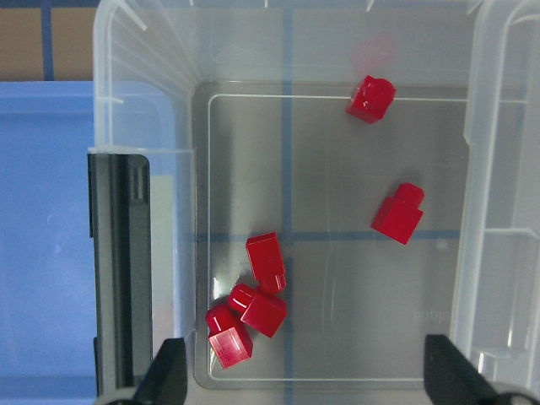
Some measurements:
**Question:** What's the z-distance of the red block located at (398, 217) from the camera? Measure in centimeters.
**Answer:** 37.3 centimeters

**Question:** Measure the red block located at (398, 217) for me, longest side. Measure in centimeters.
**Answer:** 5.5 centimeters

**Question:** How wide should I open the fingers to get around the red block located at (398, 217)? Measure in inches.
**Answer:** 1.4 inches

